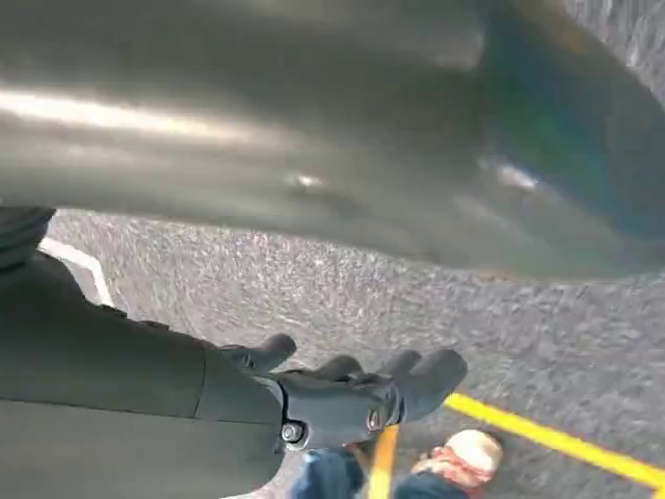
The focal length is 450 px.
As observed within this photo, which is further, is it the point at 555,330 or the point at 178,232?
the point at 178,232

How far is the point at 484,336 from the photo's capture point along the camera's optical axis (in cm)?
75.8

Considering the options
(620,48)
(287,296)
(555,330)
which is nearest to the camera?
(620,48)

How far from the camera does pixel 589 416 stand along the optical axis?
0.725 meters

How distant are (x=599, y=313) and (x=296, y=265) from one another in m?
0.530

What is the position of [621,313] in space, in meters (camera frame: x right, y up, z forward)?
(0.415, -0.092, 0.628)

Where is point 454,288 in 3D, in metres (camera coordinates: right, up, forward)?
(0.204, -0.065, 0.746)

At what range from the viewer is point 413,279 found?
0.777 metres

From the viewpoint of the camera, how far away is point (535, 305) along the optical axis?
27.07 inches

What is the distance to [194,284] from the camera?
42.76 inches

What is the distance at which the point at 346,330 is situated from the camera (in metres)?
0.910

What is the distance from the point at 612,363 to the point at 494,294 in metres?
0.200

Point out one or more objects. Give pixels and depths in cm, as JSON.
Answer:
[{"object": "grey floor", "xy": [568, 343], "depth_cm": 68.8}]

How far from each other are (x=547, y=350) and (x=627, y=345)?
11.3cm

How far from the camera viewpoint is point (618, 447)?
2.374 feet

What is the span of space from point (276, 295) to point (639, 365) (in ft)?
2.160

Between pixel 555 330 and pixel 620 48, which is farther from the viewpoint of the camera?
pixel 555 330

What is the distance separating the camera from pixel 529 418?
78.8 centimetres
